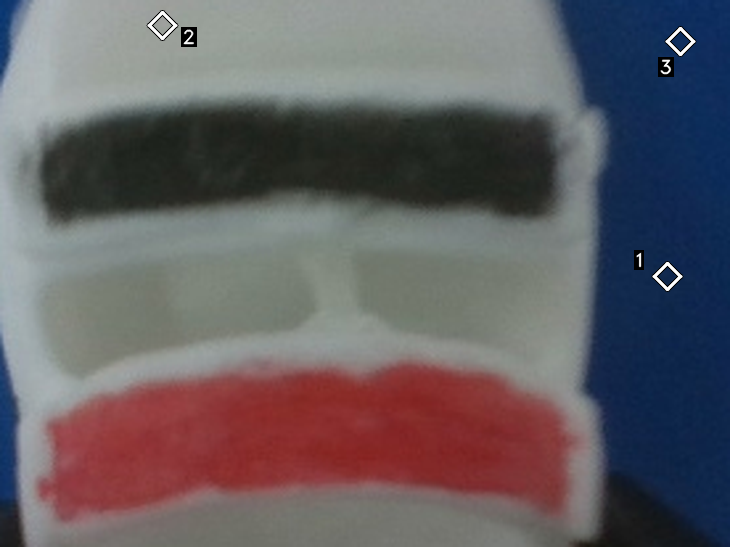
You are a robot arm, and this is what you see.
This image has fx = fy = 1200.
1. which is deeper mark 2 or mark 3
Mark 3
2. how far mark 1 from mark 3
Roughly 2.5 centimeters
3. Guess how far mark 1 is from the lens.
Roughly 13.4 centimeters
